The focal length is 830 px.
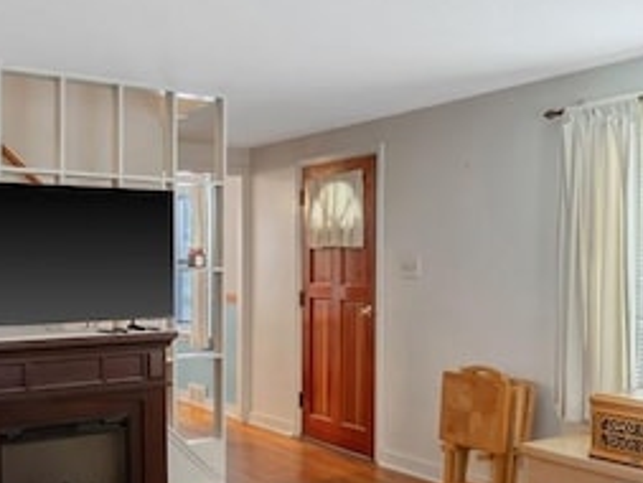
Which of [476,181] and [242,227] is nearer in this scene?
[476,181]

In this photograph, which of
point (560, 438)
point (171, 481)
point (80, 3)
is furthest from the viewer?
point (171, 481)

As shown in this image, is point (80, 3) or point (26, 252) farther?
point (26, 252)

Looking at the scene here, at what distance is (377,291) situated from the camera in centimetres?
552

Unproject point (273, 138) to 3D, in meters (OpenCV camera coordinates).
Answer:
(-0.35, -0.77, 6.40)

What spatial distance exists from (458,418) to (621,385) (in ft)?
3.22

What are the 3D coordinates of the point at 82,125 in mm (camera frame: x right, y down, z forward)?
(-1234, -597, 4509)

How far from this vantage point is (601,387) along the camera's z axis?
3.84 meters

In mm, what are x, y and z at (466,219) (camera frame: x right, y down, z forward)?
(862, -122, 4823)

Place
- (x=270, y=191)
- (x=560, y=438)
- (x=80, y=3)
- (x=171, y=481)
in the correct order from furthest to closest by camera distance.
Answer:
1. (x=270, y=191)
2. (x=171, y=481)
3. (x=560, y=438)
4. (x=80, y=3)

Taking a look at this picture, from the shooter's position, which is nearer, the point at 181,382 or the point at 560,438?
the point at 560,438

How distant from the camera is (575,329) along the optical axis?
157 inches

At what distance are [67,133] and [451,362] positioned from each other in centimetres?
249

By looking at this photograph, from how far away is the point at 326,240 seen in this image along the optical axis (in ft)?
19.8

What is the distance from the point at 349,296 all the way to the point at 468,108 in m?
1.64

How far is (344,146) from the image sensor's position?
5.84 m

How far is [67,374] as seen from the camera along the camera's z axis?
397 cm

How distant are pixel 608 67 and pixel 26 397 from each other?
316cm

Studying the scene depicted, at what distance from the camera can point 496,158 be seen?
4.64 metres

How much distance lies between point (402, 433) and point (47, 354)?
235 cm

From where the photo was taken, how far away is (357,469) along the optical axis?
5.35m

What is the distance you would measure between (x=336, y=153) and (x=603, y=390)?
2.75 meters

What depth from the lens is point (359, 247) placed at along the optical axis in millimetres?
5694
